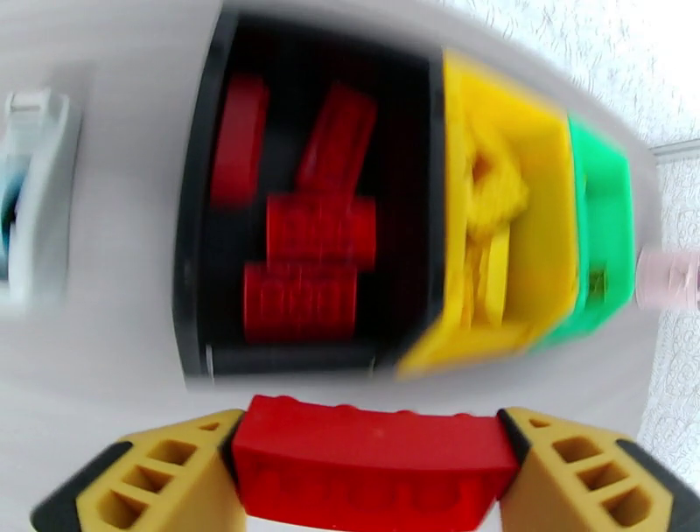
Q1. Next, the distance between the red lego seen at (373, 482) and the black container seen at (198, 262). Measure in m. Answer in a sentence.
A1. It's about 0.097 m.

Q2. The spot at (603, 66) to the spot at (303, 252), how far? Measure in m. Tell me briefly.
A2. About 0.443 m.

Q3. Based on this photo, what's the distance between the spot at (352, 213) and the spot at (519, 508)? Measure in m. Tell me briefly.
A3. ~0.169 m

